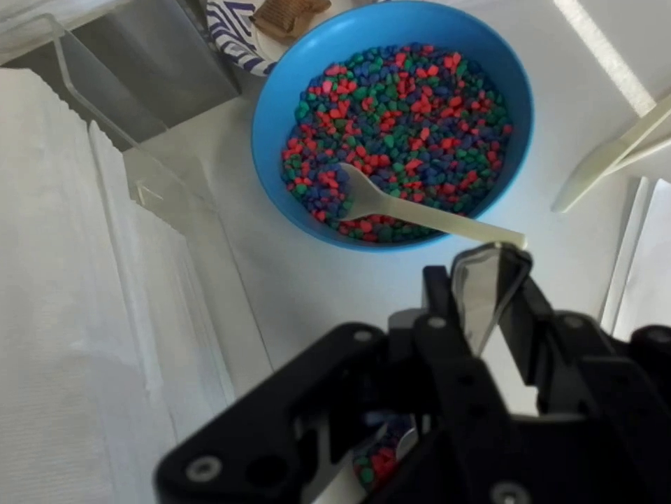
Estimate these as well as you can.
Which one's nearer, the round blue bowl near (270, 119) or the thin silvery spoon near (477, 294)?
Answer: thin silvery spoon
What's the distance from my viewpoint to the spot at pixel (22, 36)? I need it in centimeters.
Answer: 32.9
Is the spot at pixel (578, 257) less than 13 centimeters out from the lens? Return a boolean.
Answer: False
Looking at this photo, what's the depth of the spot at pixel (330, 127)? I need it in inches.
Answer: 14.5
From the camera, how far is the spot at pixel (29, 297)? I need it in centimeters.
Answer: 19.1
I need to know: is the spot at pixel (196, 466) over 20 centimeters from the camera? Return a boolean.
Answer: False
